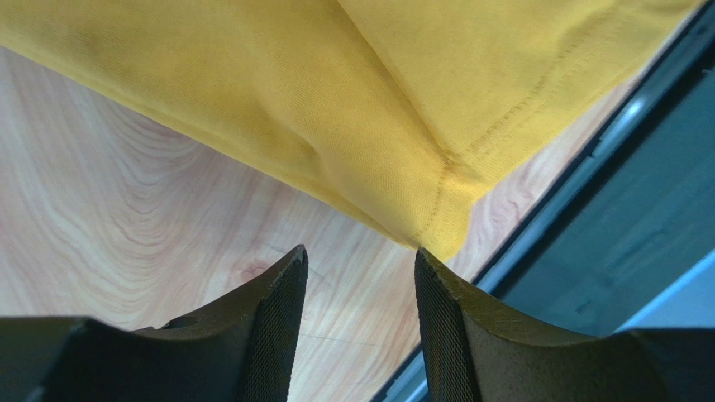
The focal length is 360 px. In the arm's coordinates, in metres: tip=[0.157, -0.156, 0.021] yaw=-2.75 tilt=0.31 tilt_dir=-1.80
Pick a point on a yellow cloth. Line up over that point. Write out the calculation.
Yellow cloth: pixel (383, 99)
Where the gripper would land: (354, 224)
Error right in the image ≈ 0.009 m
Error up in the image ≈ 0.060 m
Image right, in the arm's axes = (cos(yaw), sin(yaw)) = (cos(-2.75), sin(-2.75)) = (-0.924, -0.382)
Image up, in the arm's axes = (-sin(yaw), cos(yaw)) = (0.382, -0.924)
Move = error right * image right + error up * image up = 0.009 * (-0.924, -0.382) + 0.060 * (0.382, -0.924) = (0.015, -0.059) m
Target = tip + move = (0.157, -0.156) + (0.015, -0.059) = (0.172, -0.215) m
Distance to move = sqrt(0.015^2 + (-0.059)^2) = 0.061 m
Lined up already (within 0.02 m)? 0.061 >= 0.02, so no
